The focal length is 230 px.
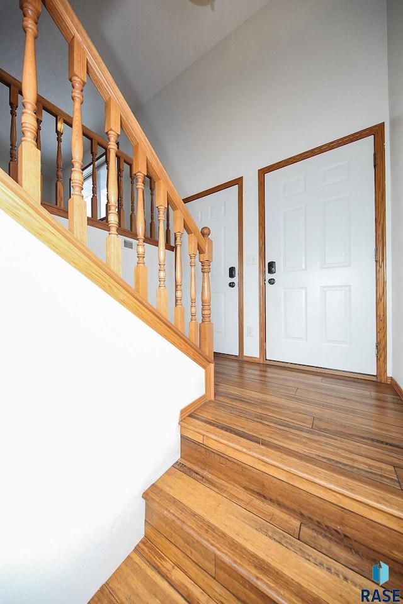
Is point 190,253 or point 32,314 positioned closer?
point 32,314

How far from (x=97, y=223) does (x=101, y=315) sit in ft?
4.83

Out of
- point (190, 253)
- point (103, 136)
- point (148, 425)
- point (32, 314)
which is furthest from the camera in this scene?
point (103, 136)

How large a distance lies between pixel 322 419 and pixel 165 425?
0.80 meters

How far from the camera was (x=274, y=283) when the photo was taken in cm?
225

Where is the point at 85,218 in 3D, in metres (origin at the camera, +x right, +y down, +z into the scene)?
(-0.44, -0.32, 0.89)

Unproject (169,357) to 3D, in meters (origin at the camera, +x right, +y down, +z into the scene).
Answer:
(-0.16, 0.28, 1.19)

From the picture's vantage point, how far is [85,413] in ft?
2.77

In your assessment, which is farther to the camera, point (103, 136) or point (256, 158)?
point (103, 136)

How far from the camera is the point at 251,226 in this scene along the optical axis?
2383 mm

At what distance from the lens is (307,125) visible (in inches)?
80.9

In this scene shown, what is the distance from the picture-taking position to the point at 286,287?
219 centimetres

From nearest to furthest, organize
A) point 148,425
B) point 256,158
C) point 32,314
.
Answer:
point 32,314, point 148,425, point 256,158

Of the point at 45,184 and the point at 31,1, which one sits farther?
the point at 45,184

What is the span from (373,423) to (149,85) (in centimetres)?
438

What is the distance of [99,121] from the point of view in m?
3.86

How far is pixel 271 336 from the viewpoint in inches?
89.6

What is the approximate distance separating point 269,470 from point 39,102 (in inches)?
113

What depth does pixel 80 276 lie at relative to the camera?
0.84m

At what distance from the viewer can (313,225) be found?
2045 millimetres

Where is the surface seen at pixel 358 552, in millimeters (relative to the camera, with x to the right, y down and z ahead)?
(482, 770, 714)

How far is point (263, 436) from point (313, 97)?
2.67 meters

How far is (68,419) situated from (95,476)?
26 cm
